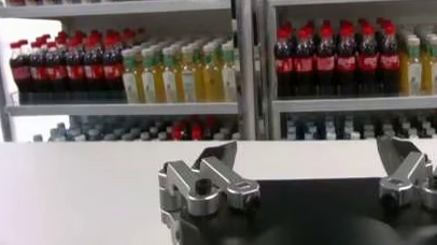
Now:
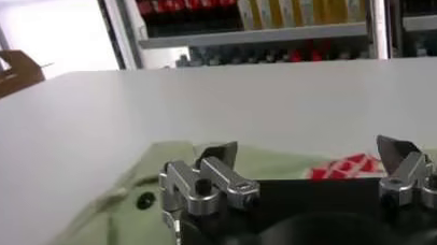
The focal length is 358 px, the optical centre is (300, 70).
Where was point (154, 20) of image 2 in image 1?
[30, 87]
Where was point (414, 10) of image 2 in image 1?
[281, 94]
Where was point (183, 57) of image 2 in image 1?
[60, 125]
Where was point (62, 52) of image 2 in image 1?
out of view
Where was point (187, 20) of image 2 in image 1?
[68, 89]
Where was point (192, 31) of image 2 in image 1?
[71, 100]
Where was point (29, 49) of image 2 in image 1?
out of view
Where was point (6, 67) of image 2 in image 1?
out of view
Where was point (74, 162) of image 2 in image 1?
out of view
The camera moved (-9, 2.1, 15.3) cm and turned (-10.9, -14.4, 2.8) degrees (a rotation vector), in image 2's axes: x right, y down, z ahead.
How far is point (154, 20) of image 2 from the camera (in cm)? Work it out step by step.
In image 1: (30, 87)
Lens distortion: small
With the camera's turn undone = (30, 87) rotated by (10.9, 14.4, -2.8) degrees = (149, 30)
Shift in y = 30 - 20 = 10 px
Pixels from centre = 30 - 70 = -40 px
Depth = (focal length × move down - pixels from centre × move ahead) / shift = (358 × 2.1 - (-40) × 15.3) / 10 = (751.8 - (-612)) / 10 = 1363.8 / 10 = 136.4 cm
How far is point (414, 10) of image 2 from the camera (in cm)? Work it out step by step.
In image 1: (281, 94)
Lens distortion: small
With the camera's turn undone = (281, 94) rotated by (10.9, 14.4, -2.8) degrees = (372, 24)
Shift in x = 372 - 414 = -42 px
Pixels from centre = 372 - 300 = 72 px
Depth = (focal length × move right - pixels from centre × move ahead) / shift = (358 × (-9) - 72 × 15.3) / (-42) = (-3222 - 1101.6) / (-42) = -4323.6 / (-42) = 102.9 cm
